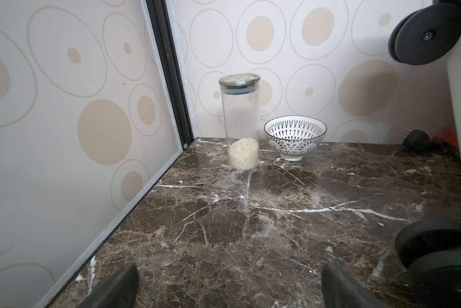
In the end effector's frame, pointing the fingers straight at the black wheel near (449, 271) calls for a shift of 15.7 centimetres to the right and 3.4 centimetres down.
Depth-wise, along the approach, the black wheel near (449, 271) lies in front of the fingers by 2.5 centimetres.
